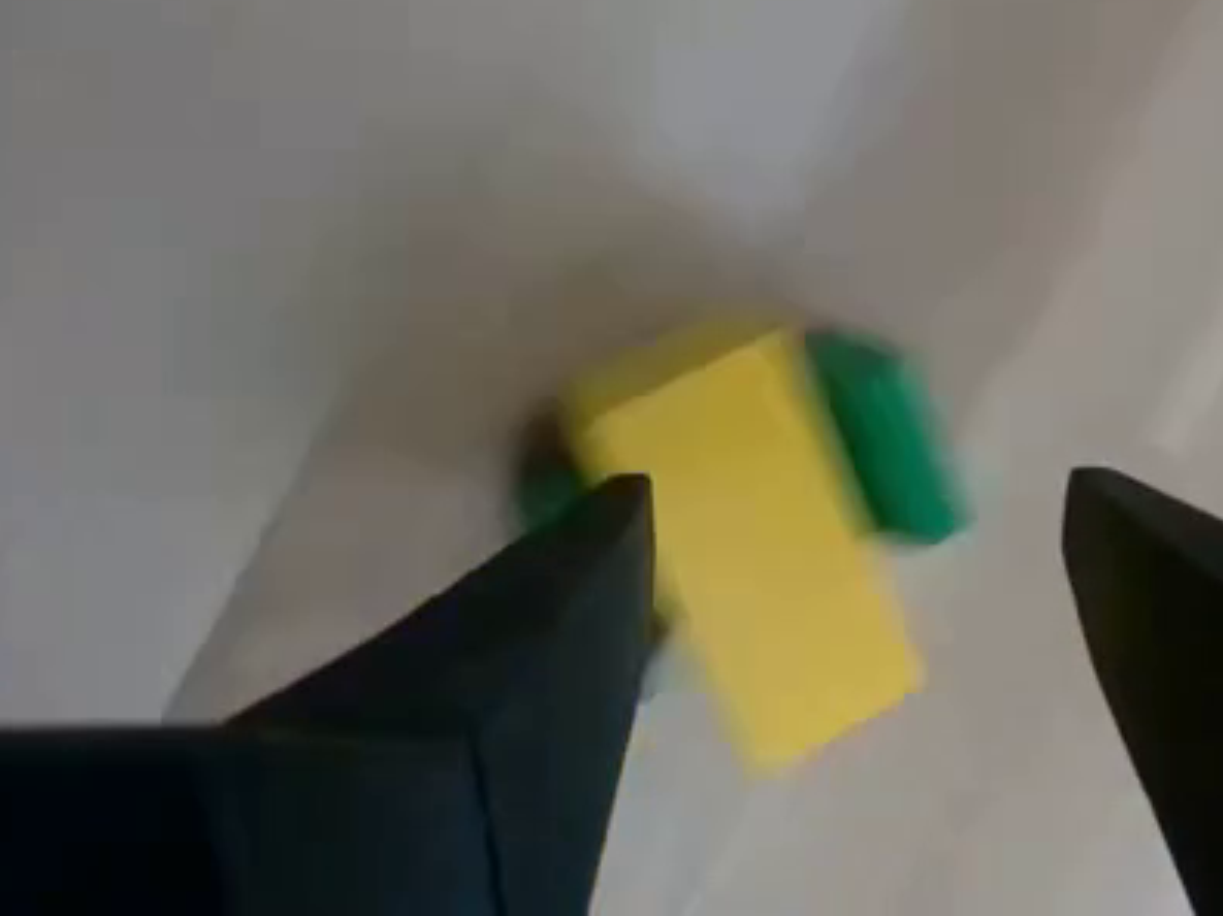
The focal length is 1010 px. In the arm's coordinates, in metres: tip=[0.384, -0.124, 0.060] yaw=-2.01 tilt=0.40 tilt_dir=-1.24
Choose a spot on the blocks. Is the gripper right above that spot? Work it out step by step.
Blocks: at (753, 530)
Going straight down, the gripper lands at: (760, 479)
Offset right in the picture ≈ -0.001 m
Offset up in the picture ≈ -0.007 m
Picture right, in the arm's axes = (cos(yaw), sin(yaw)) = (cos(-2.01), sin(-2.01)) = (-0.425, -0.905)
Picture up, in the arm's axes = (-sin(yaw), cos(yaw)) = (0.905, -0.425)
Move = offset right · picture right + offset up · picture up = -0.001 · (-0.425, -0.905) + (-0.007) · (0.905, -0.425) = (-0.006, 0.004) m
New position = tip + move = (0.384, -0.124) + (-0.006, 0.004) = (0.378, -0.120) m
Length of the move = √((-0.006)² + 0.004²) = 0.007 m
Lined up (within 0.02 m)? 0.007 < 0.02, so yes
